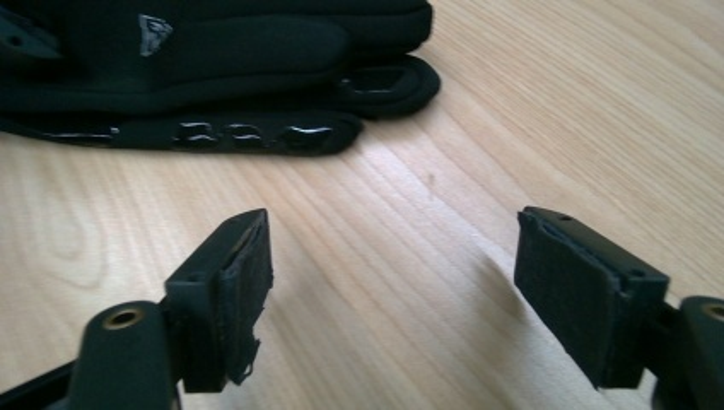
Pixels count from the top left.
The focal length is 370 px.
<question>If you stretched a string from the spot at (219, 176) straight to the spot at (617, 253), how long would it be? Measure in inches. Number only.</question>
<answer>4.6</answer>
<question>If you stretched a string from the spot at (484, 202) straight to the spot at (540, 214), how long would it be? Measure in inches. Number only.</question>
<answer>1.5</answer>
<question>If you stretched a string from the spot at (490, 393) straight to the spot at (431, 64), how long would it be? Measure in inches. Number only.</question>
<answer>4.7</answer>
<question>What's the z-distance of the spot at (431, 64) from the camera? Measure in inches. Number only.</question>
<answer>6.0</answer>
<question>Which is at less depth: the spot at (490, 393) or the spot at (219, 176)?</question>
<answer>spot at (490, 393)</answer>
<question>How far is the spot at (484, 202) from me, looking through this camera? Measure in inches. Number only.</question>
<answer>4.9</answer>
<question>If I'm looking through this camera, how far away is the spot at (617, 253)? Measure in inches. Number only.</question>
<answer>2.6</answer>
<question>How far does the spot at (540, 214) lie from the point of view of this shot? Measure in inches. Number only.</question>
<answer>3.4</answer>
